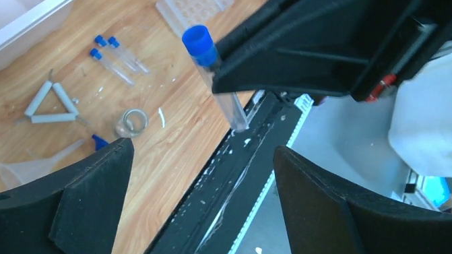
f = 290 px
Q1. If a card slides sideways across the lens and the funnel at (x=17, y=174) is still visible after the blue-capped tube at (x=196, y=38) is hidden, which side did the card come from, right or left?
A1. right

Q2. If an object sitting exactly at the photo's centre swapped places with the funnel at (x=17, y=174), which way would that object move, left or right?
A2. left

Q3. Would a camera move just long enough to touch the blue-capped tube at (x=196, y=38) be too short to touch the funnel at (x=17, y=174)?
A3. yes

